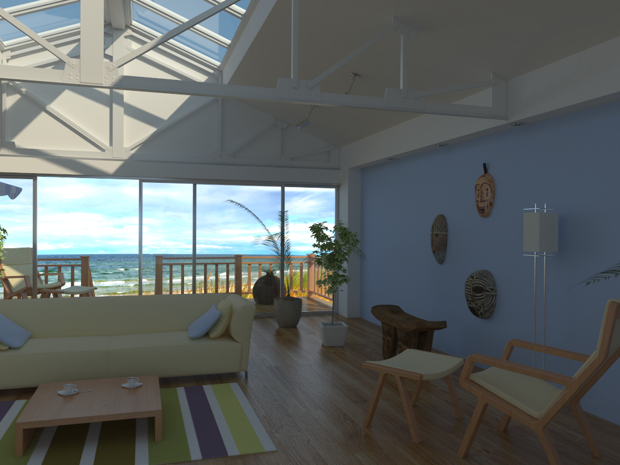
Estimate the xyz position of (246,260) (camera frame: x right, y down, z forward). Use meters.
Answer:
(-0.93, 0.41, 7.82)

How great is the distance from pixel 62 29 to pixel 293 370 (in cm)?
535

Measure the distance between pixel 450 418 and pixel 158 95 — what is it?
5.79 m

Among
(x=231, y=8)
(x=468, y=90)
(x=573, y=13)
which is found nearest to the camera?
(x=573, y=13)

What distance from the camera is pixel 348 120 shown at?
6871mm

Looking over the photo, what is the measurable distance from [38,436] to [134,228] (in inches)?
423

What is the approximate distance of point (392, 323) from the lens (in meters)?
5.22

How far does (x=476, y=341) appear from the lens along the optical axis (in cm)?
518

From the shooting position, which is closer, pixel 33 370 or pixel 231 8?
pixel 33 370

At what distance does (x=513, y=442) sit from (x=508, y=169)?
2386 mm

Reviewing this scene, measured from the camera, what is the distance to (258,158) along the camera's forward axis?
7.88 metres

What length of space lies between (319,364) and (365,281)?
2735 mm

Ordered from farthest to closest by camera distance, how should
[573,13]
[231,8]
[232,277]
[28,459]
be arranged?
[232,277], [231,8], [573,13], [28,459]

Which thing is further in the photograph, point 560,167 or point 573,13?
point 560,167

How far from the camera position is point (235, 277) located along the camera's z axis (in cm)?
778

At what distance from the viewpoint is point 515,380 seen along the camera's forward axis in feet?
10.7

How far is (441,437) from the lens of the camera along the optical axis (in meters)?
3.40

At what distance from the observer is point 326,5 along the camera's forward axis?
14.3ft

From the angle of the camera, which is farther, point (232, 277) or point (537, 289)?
point (232, 277)

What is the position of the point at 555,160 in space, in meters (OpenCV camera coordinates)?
(1.92, -0.57, 4.20)

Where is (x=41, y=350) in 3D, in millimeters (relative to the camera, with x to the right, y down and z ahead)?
(-2107, 924, 4214)

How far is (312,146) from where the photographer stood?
814cm

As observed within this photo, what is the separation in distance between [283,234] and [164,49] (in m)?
3.04
